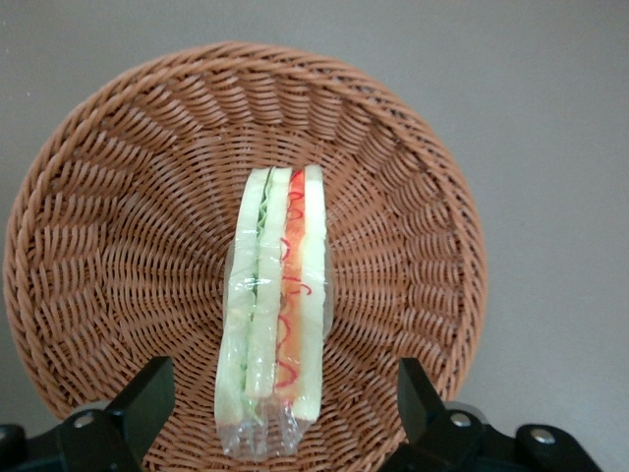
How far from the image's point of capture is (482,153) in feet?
0.934

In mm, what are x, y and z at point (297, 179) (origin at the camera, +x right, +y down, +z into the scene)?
(-12, -37, 227)

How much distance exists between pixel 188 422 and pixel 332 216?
182mm

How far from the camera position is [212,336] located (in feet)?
0.910

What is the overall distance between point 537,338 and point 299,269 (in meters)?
0.228

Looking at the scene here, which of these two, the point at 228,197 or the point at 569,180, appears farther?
the point at 569,180

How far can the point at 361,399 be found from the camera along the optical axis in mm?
281

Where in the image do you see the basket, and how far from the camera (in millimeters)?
(119,246), 267 millimeters

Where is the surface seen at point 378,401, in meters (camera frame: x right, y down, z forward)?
(0.044, 0.114, 0.271)

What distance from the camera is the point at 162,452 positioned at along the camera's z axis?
0.852 feet

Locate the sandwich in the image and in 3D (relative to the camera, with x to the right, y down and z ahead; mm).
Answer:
(274, 305), at (-21, 31, 184)

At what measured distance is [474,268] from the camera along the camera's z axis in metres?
0.237

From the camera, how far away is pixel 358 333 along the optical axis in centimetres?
28.0

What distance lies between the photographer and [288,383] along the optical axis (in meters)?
0.170

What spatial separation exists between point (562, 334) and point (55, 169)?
381mm

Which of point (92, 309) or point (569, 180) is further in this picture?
point (569, 180)

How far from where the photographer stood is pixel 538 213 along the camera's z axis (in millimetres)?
293

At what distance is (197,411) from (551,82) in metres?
0.358

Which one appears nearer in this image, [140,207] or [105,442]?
[105,442]
